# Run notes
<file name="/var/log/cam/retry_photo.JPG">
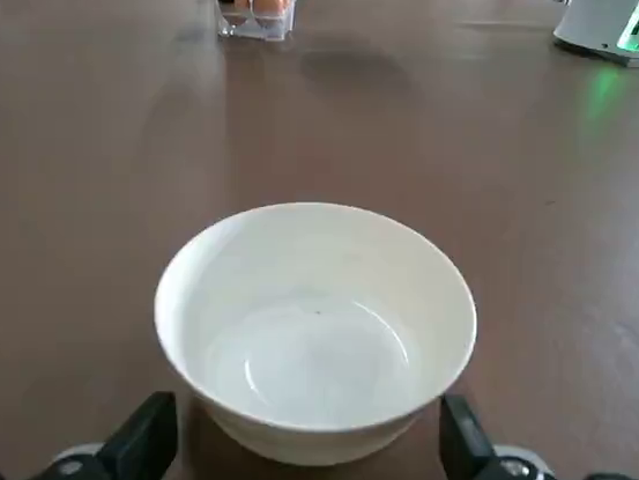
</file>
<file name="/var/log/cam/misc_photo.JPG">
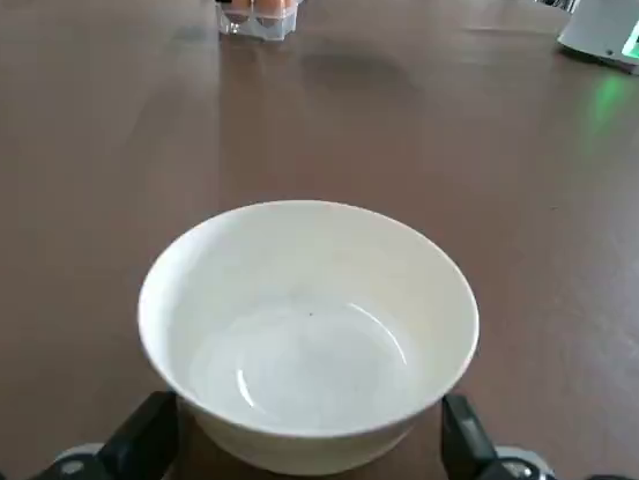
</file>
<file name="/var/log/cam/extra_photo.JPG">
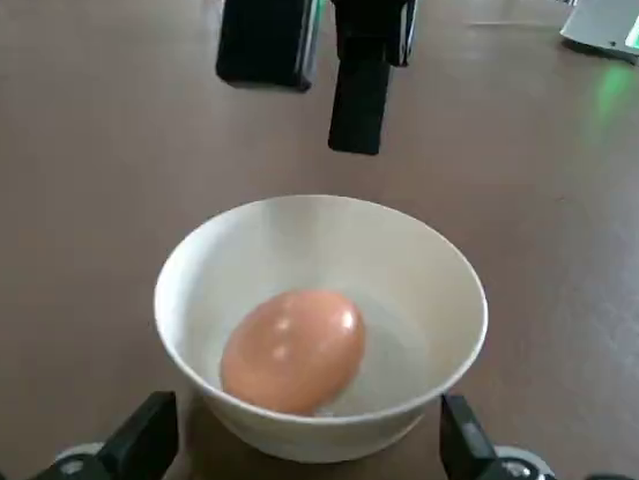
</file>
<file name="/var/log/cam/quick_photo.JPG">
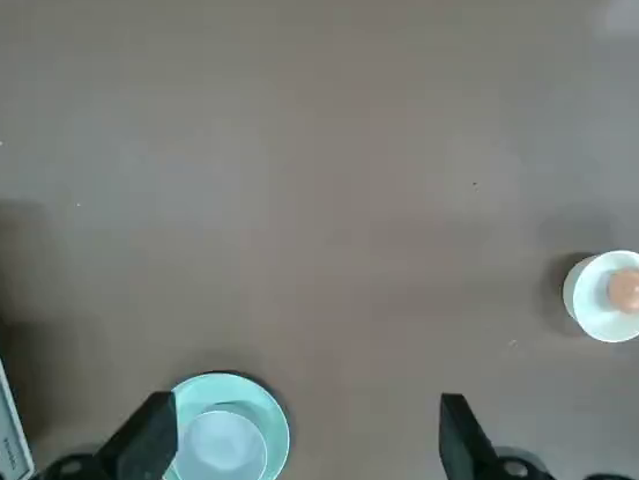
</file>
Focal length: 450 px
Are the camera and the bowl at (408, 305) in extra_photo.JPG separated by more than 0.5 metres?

No

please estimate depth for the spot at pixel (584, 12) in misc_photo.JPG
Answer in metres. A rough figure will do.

0.68

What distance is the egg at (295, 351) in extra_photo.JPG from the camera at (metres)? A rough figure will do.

0.16

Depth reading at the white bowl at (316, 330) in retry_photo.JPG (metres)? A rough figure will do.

0.21

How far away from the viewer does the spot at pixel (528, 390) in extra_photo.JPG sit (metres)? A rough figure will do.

0.19

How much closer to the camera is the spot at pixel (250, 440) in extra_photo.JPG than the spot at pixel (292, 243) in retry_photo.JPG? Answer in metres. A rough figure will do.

0.07

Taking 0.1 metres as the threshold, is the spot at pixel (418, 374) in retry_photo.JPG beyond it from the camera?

Yes

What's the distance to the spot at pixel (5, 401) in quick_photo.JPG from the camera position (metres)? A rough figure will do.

0.56

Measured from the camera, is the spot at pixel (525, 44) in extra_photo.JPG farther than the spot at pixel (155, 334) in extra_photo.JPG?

Yes

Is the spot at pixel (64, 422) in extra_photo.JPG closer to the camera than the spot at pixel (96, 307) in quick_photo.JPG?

Yes

